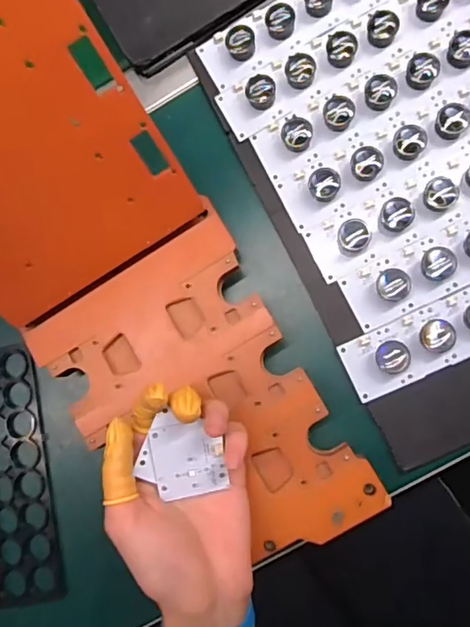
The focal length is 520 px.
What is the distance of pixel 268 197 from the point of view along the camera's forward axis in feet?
1.322

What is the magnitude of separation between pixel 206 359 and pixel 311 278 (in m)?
0.101

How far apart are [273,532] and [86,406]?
156 mm

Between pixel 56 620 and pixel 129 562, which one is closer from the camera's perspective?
pixel 129 562

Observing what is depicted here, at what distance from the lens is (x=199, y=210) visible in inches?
14.24

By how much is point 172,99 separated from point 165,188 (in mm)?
129

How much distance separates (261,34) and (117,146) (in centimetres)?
17.6

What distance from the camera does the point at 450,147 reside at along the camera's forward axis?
38.5cm

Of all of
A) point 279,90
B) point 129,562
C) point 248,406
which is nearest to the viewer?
point 129,562

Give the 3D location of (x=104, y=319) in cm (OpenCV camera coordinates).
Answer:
(-9.5, 0.4, 37.7)

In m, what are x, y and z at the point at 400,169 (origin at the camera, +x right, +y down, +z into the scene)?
(0.123, -0.107, 0.387)

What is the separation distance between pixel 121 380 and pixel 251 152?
0.201 metres

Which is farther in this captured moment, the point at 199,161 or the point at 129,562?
the point at 199,161

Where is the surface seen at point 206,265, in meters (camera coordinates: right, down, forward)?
(-0.021, -0.034, 0.371)

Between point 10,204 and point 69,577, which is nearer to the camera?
point 10,204

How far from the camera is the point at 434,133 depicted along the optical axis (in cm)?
38.5

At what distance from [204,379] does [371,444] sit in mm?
129

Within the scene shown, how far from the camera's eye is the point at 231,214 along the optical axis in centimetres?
41.8

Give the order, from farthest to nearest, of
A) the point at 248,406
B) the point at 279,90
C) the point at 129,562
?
the point at 279,90 > the point at 248,406 > the point at 129,562

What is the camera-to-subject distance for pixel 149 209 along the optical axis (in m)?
0.346

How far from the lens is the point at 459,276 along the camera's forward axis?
375 mm

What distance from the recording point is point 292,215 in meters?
0.396

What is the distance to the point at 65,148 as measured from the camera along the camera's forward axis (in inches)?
11.98
